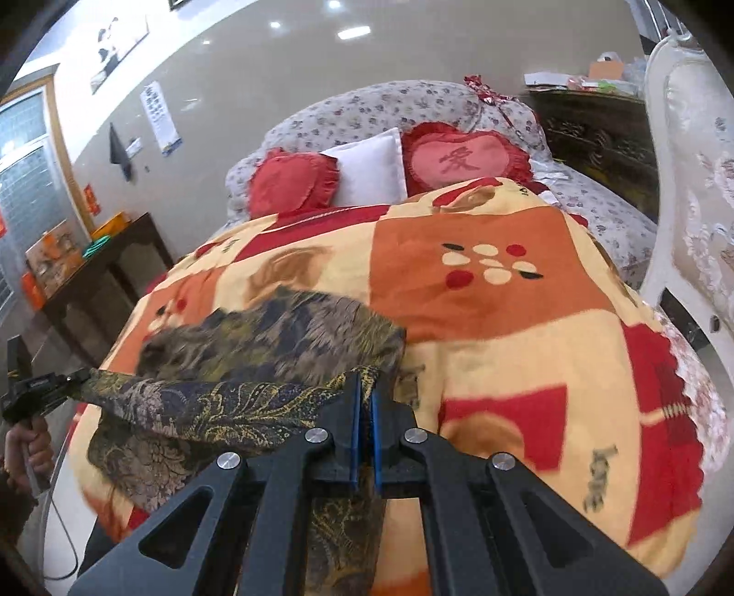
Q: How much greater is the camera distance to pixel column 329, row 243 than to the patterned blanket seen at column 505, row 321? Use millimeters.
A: ~132 mm
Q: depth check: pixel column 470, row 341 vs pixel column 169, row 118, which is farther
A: pixel column 169, row 118
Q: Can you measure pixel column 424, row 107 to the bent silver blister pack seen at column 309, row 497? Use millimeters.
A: can't see any bent silver blister pack
